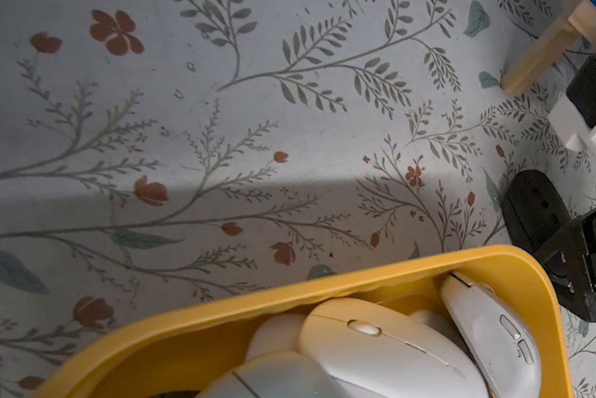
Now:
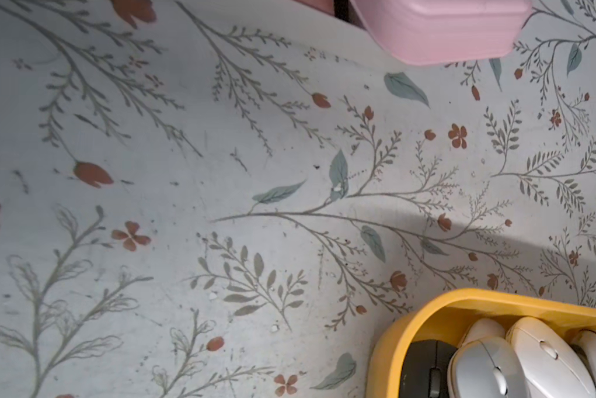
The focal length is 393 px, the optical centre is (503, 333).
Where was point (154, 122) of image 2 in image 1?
out of view
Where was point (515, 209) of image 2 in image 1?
[287, 132]
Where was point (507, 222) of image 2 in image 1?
[278, 156]
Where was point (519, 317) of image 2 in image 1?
[315, 305]
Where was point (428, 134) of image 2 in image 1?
[43, 42]
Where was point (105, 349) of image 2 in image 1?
out of view
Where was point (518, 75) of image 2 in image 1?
out of view
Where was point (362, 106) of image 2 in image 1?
out of view
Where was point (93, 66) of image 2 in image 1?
out of view
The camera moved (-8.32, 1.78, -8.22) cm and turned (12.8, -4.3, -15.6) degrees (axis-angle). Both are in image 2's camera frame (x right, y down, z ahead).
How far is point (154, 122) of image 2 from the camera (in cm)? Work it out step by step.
In image 1: out of view, so can't triangulate
Depth by eye ≈ 18.2 cm
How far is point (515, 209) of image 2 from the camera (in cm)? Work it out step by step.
In image 1: (287, 132)
Lens distortion: small, but non-square pixels can throw off triangulation
Depth by eye ≈ 31.6 cm
